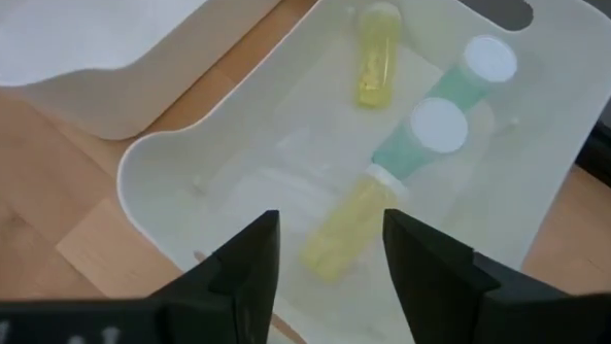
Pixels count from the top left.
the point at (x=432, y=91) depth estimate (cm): 20.0
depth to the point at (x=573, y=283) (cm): 19.4
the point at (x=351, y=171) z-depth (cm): 20.6
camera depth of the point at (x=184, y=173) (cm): 16.4
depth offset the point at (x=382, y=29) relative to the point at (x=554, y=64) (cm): 3.9
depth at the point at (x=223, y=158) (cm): 19.5
